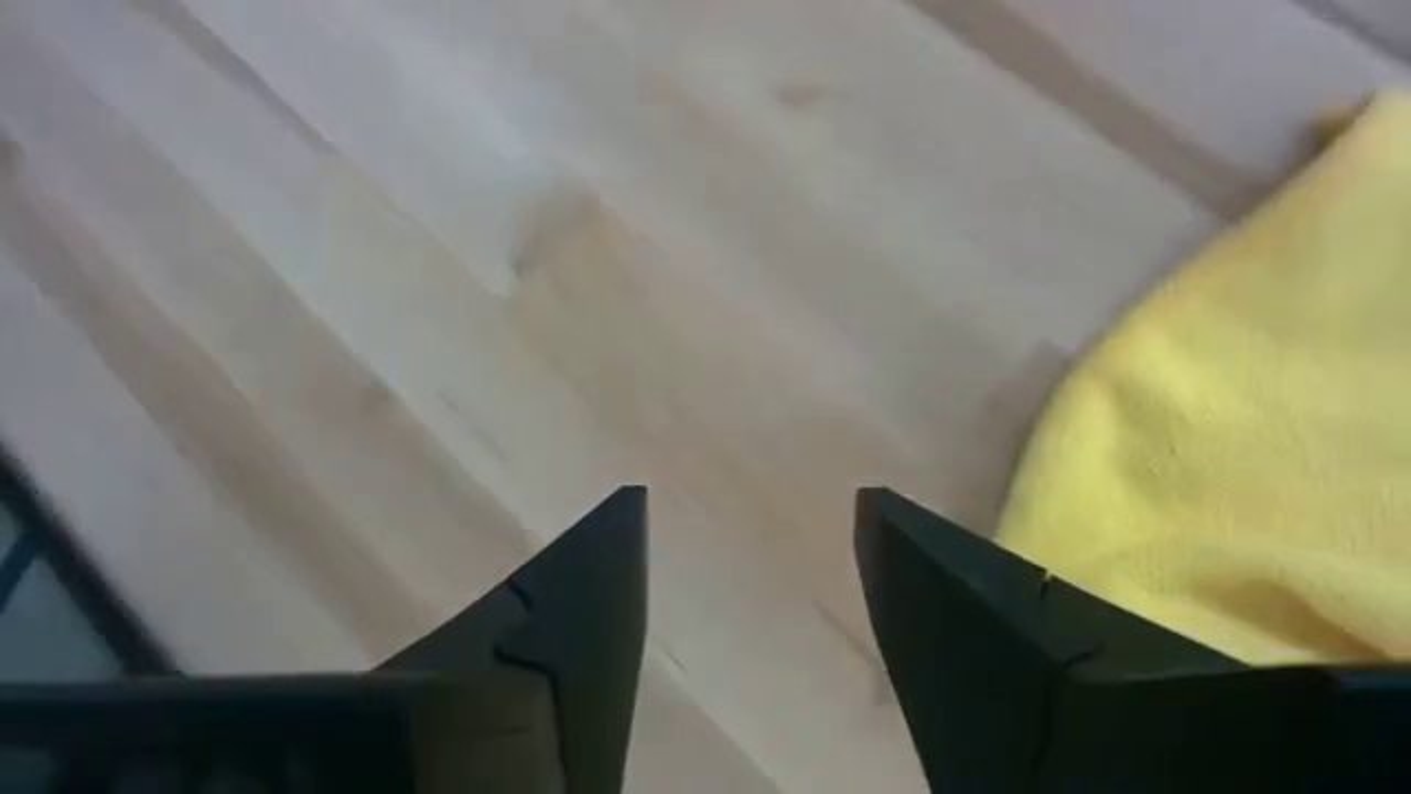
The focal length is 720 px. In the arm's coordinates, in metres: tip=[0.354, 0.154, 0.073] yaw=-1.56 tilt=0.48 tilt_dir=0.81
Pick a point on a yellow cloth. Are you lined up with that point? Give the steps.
Yellow cloth: at (1213, 492)
Going straight down, the gripper lands at: (854, 460)
Error right in the picture ≈ 0.082 m
Error up in the picture ≈ -0.005 m
Picture right, in the arm's axes = (cos(yaw), sin(yaw)) = (cos(-1.56), sin(-1.56)) = (0.011, -1.000)
Picture up, in the arm's axes = (-sin(yaw), cos(yaw)) = (1.000, 0.011)
Move = error right × picture right + error up × picture up = 0.082 × (0.011, -1.000) + (-0.005) × (1.000, 0.011) = (-0.004, -0.082) m
Goal = tip + move = (0.354, 0.154) + (-0.004, -0.082) = (0.350, 0.072) m
Distance to move = √((-0.004)² + (-0.082)²) = 0.082 m
Lined up (within 0.02 m)? 0.082 ≥ 0.02, so no
